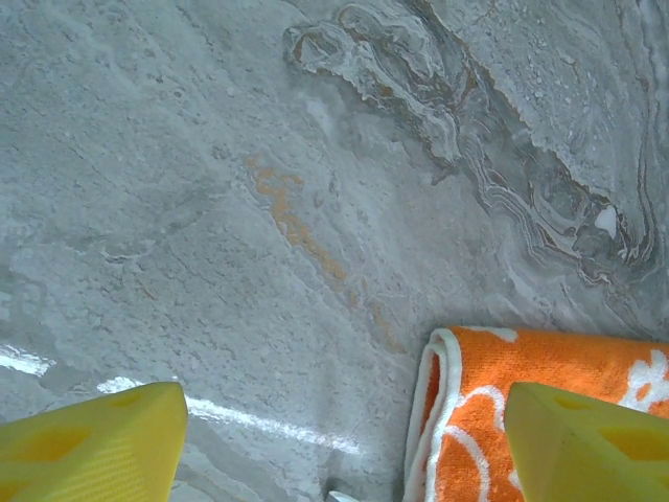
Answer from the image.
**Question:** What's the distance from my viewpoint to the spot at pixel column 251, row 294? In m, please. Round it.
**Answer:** 0.18 m.

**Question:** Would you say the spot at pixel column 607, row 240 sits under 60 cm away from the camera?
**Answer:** Yep.

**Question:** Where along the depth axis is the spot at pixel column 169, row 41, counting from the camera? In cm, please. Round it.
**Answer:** 16 cm.

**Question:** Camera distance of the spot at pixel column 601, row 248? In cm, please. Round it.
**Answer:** 26 cm.

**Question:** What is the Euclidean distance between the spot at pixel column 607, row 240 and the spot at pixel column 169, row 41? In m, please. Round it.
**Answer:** 0.27 m.

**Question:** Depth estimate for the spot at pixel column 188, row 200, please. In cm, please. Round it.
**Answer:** 17 cm.

